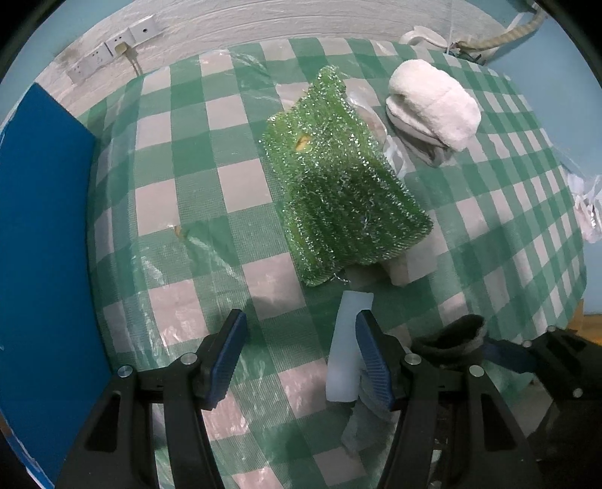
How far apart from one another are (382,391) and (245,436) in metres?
0.100

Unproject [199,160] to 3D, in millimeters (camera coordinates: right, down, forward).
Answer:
(-68, -64, 138)

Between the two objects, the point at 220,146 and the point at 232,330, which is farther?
the point at 220,146

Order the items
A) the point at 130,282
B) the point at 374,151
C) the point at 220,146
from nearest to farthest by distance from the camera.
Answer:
the point at 374,151
the point at 130,282
the point at 220,146

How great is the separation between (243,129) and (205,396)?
0.163m

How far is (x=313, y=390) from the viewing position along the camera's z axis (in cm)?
12.5

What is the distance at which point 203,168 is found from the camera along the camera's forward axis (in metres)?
0.138

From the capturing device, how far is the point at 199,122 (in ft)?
0.467

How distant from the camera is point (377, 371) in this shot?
0.255 ft

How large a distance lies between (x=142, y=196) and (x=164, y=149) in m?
0.039

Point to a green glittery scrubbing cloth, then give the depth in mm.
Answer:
(339, 181), 107 mm

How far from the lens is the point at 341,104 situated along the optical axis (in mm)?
91

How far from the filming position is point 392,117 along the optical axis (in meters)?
0.151

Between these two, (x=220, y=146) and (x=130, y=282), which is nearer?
(x=130, y=282)

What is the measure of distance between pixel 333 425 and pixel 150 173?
209 millimetres

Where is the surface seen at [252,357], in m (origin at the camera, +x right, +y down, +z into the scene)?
(-0.027, 0.060, 0.124)

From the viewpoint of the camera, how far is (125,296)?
0.384 feet

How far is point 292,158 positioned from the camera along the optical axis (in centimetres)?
12.4
